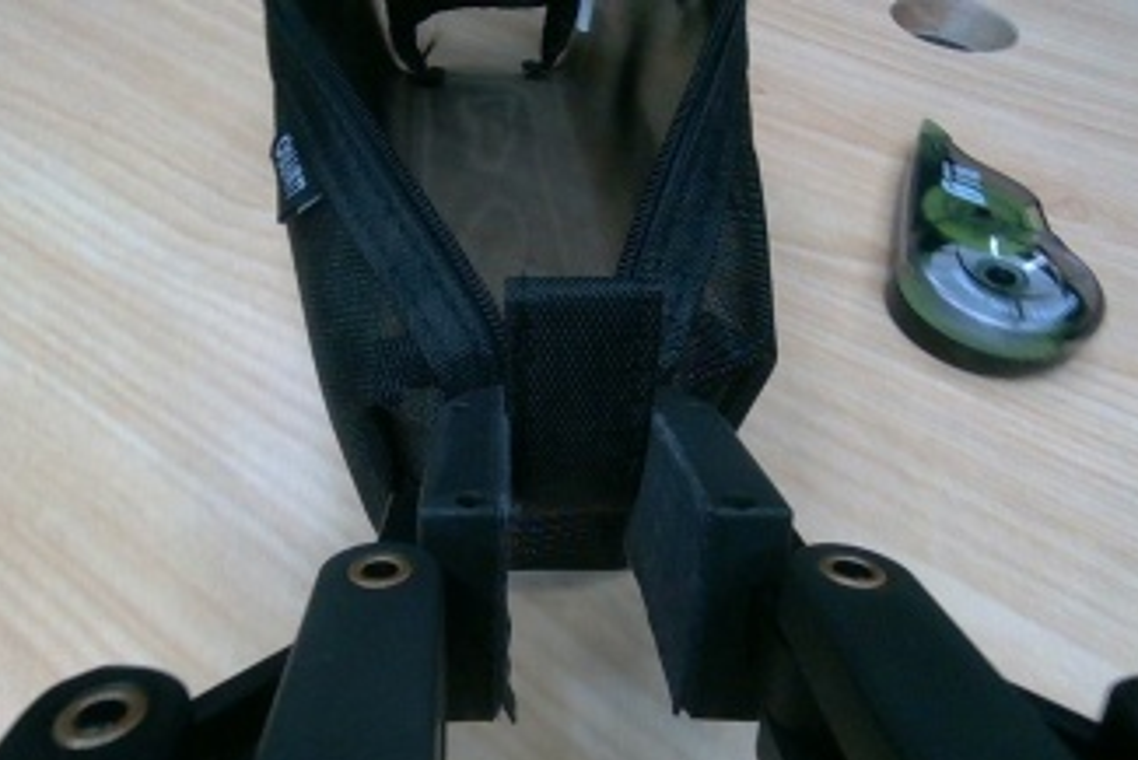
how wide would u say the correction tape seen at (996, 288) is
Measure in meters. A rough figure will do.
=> Approximately 0.06 m.
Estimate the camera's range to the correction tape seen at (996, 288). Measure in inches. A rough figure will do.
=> Roughly 8 in from the viewpoint.
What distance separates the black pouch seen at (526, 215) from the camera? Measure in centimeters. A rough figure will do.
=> About 22 cm.
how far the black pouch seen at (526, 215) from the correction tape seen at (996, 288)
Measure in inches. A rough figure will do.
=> They're about 5 in apart.
